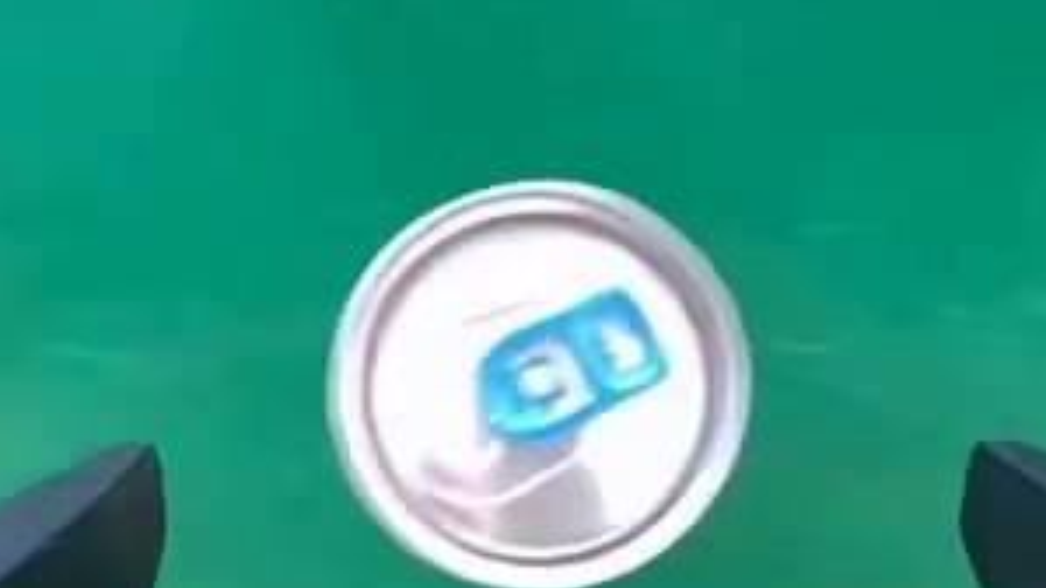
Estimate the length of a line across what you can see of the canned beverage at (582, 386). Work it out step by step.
Physical size: about 5.4 cm
Endpoints: (330, 386), (750, 386)
Size in pixels = 750 - 330 = 420 px
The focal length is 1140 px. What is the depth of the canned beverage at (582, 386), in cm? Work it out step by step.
Depth = focal length * physical size / size in pixels = 1140 * 5.4 / 420 = 14.7 cm
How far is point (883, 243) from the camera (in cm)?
28.9
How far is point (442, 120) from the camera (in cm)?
30.4
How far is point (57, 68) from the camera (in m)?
0.315
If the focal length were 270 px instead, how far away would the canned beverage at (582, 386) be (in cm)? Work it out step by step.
Depth = focal length * physical size / size in pixels = 270 * 5.4 / 420 = 3.5 cm
